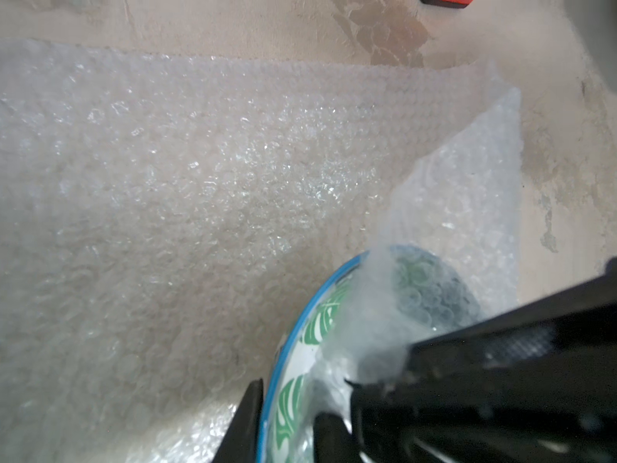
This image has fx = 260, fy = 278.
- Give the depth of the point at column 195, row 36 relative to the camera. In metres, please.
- 0.124 metres.
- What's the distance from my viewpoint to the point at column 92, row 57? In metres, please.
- 0.104 metres.
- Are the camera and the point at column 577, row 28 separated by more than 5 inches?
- Yes.
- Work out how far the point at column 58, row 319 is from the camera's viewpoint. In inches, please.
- 3.8 inches.
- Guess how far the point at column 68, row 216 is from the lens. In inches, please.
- 3.9 inches.
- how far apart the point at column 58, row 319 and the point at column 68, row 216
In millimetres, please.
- 38 millimetres.
